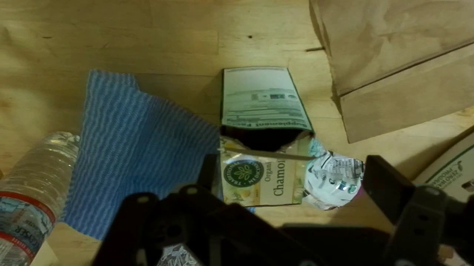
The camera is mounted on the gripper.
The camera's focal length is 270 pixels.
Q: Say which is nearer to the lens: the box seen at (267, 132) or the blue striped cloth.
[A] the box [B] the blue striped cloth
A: [A]
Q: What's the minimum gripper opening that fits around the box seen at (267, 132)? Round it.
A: 3 in
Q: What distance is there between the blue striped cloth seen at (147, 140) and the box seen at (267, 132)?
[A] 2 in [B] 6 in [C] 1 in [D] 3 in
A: [B]
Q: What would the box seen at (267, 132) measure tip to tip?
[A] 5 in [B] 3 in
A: [A]
